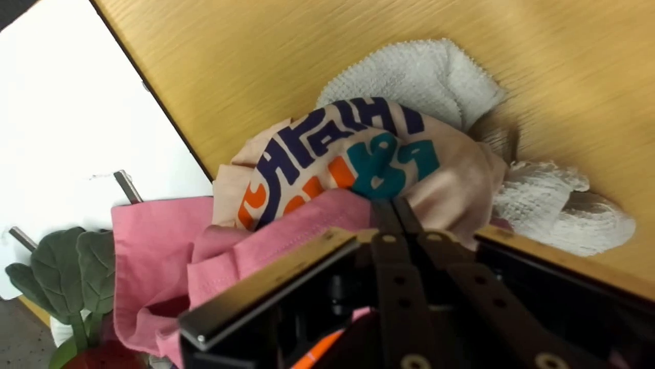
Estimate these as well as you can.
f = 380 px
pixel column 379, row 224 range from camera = 0.143m.
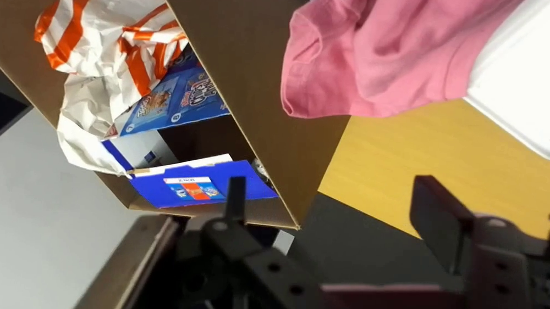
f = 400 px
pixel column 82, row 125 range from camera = 0.625m.
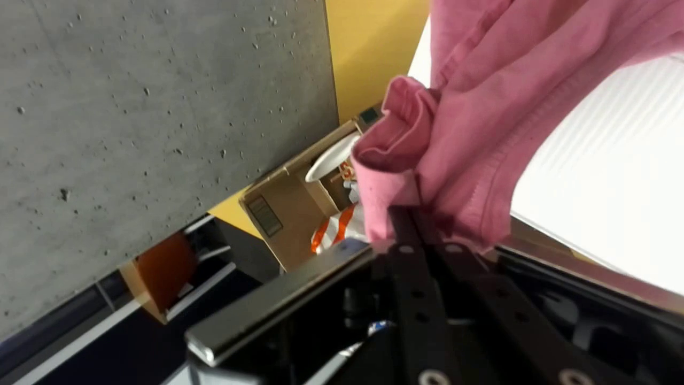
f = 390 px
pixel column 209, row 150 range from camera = 0.664m.
